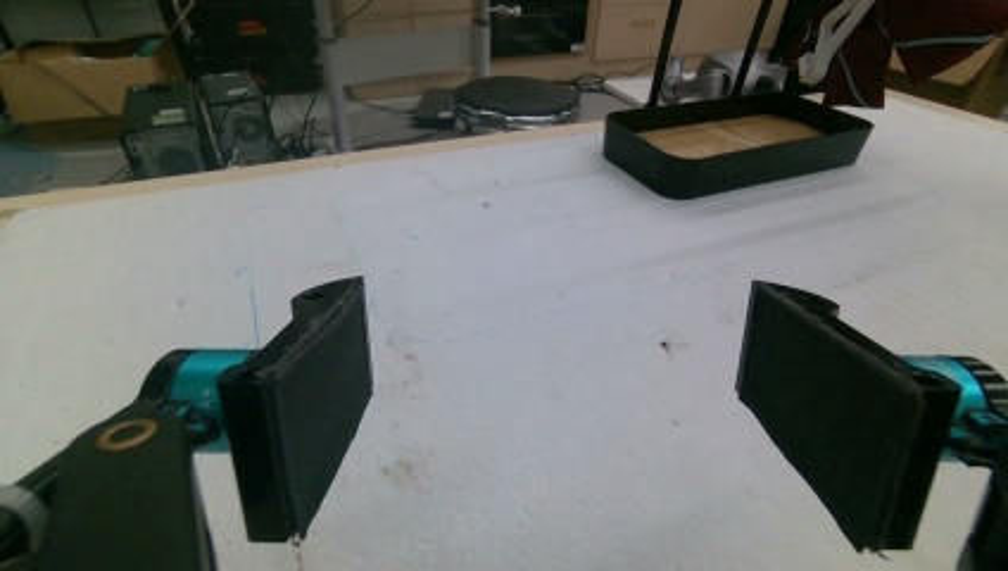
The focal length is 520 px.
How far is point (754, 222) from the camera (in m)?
0.335
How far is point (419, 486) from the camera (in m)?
0.179
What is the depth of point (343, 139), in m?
1.821
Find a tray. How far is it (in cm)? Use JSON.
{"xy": [673, 158], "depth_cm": 34.3}
